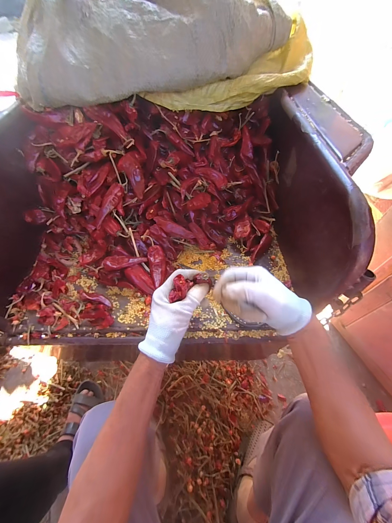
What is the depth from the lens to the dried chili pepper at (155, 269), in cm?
42.7
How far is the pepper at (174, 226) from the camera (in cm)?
44.5
